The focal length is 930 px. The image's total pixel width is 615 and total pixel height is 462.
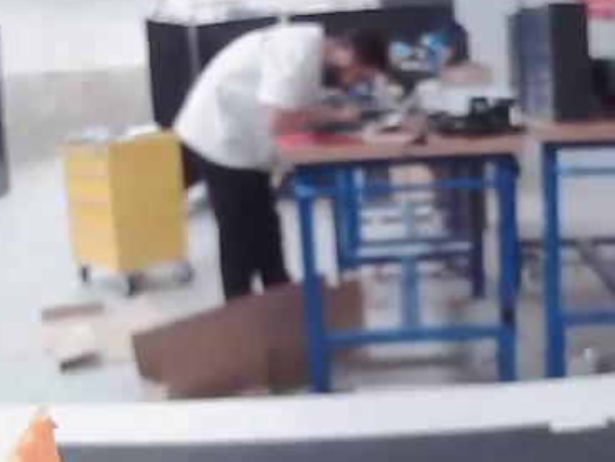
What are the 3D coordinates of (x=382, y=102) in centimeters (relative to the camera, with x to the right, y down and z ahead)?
(31.7, -55.5, 392.6)

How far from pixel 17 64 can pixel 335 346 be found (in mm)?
6032

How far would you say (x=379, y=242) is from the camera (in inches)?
201.33

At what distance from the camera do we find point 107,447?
1.05 meters

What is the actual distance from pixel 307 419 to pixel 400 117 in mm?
2730

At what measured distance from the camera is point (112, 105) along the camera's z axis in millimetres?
9392

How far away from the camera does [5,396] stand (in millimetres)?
3765

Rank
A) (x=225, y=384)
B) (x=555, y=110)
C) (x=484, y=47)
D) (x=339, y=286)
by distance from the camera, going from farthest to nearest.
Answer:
(x=484, y=47) → (x=339, y=286) → (x=225, y=384) → (x=555, y=110)

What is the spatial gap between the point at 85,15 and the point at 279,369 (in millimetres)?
6545

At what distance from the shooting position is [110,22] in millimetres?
9275

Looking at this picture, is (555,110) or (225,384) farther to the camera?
(225,384)

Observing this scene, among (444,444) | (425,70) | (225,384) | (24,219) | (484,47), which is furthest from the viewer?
(24,219)

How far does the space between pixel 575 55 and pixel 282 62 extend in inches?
46.84

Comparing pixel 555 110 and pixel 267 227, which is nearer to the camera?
pixel 555 110

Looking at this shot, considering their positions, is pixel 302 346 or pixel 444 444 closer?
pixel 444 444

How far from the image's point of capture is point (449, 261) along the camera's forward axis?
5244mm

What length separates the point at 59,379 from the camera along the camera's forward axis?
396.7cm

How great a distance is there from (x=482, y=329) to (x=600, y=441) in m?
2.58

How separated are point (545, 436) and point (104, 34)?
892.1 cm

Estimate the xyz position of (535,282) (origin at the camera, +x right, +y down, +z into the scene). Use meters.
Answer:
(1.202, 0.269, 4.754)

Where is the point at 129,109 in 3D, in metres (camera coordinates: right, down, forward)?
(-1.917, -1.311, 9.554)

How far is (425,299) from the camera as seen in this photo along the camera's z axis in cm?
478.6

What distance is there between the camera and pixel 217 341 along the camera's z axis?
3.36m
